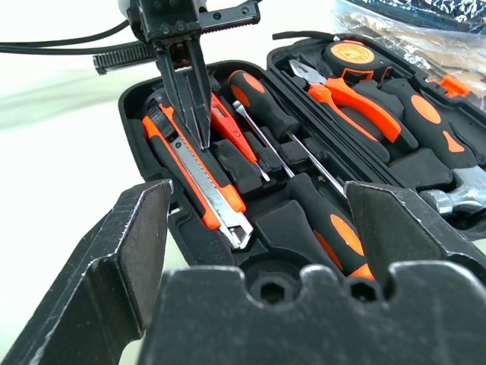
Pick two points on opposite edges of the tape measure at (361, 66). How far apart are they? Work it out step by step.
Physical size ≈ 6.7 cm
Edges: (327, 47), (383, 79)
Size in pixels = √((383 − 327)² + (79 − 47)²) = 64 px
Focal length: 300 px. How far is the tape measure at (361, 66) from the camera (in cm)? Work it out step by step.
Depth = focal length × physical size / size in pixels = 300 × 6.7 / 64 = 31.4 cm
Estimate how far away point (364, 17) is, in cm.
39.3
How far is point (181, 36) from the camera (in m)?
0.19
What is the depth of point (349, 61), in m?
0.31
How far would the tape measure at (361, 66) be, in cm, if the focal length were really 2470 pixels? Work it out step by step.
Depth = focal length × physical size / size in pixels = 2470 × 6.7 / 64 = 258.6 cm
